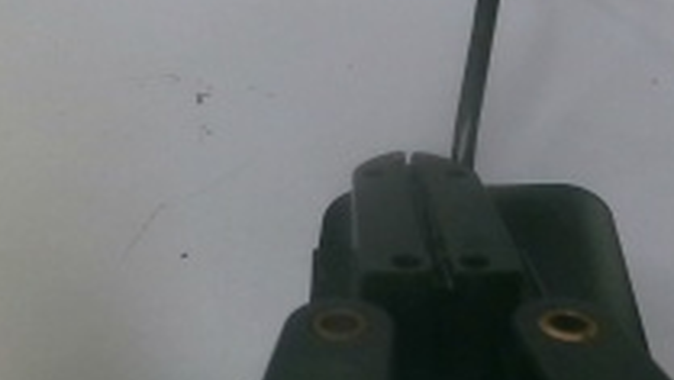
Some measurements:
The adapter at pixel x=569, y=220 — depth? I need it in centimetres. 11.8
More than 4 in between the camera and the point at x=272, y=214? yes
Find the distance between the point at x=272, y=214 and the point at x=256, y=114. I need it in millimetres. 57
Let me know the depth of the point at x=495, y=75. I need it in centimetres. 27.6
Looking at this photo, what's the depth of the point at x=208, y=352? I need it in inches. 7.7
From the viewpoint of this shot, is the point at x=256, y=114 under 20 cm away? no
